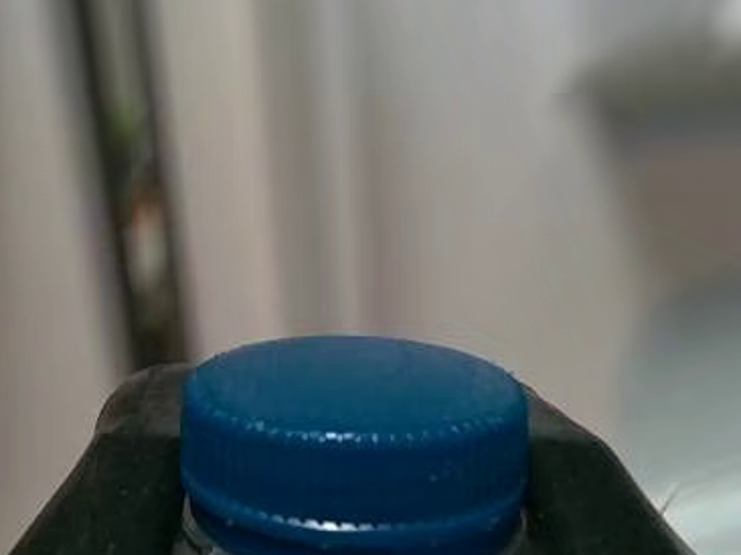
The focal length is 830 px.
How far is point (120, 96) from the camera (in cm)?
31.3
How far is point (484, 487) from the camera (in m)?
0.062
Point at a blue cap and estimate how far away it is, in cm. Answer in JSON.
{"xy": [357, 460], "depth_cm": 5.9}
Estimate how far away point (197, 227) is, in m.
0.320
